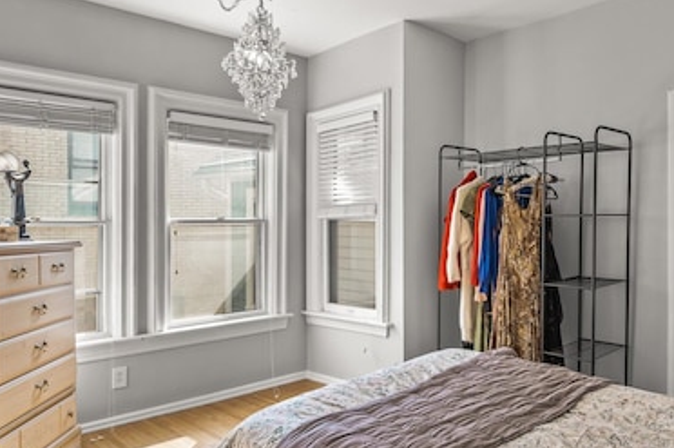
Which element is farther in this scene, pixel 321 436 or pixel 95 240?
pixel 95 240

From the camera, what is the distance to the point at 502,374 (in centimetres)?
247

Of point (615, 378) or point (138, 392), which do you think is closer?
point (615, 378)

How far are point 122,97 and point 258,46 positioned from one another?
1.63m

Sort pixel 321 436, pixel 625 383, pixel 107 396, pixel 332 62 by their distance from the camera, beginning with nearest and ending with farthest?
pixel 321 436 < pixel 625 383 < pixel 107 396 < pixel 332 62

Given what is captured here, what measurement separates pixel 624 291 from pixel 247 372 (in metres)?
2.76

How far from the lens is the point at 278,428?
203 centimetres

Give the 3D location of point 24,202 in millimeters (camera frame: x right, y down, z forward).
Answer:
(-1725, -117, 3512)

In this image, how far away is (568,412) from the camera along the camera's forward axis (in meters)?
2.05

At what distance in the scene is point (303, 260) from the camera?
475 centimetres

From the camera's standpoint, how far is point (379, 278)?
4.09 metres

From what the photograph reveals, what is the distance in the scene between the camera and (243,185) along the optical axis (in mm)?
4540

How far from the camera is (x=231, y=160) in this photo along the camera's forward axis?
4460 millimetres

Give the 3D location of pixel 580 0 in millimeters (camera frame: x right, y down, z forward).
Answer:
(1504, -1374, 3400)

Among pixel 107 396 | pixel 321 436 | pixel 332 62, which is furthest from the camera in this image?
pixel 332 62

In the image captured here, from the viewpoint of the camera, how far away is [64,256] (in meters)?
3.30

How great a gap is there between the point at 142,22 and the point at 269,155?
1229 millimetres

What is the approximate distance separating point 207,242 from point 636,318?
117 inches

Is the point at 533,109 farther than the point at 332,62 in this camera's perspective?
No

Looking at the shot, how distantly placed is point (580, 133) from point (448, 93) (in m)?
1.05

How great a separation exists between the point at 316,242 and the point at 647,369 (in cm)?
258

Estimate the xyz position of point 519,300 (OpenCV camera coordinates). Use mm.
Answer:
(1104, 462, 3351)

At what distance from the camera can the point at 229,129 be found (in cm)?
437
